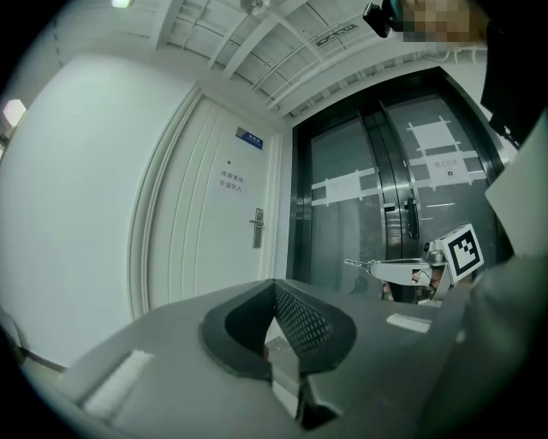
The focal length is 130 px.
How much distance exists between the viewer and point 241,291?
85 millimetres

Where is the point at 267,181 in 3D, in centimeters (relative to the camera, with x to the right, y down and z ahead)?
(-6.7, -33.1, 118.2)

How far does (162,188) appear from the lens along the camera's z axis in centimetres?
62.4

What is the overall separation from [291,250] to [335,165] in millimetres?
944

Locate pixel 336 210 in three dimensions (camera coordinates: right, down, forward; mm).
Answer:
(544, -55, 1083)

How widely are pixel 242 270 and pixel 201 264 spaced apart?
317 millimetres

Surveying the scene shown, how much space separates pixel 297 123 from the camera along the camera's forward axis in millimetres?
1504

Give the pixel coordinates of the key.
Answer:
[358,263]

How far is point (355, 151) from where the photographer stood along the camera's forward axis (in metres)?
1.01

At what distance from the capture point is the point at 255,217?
1.07m

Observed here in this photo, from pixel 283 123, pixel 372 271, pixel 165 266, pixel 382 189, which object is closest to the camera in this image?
pixel 372 271

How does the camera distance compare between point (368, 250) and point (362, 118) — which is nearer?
point (368, 250)

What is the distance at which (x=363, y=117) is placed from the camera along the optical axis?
936 mm

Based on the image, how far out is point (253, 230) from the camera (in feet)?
3.43

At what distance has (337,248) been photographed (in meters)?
1.01

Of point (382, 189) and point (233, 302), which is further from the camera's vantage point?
point (382, 189)

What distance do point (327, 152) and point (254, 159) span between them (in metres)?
0.78

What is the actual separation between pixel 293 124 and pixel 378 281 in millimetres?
1966
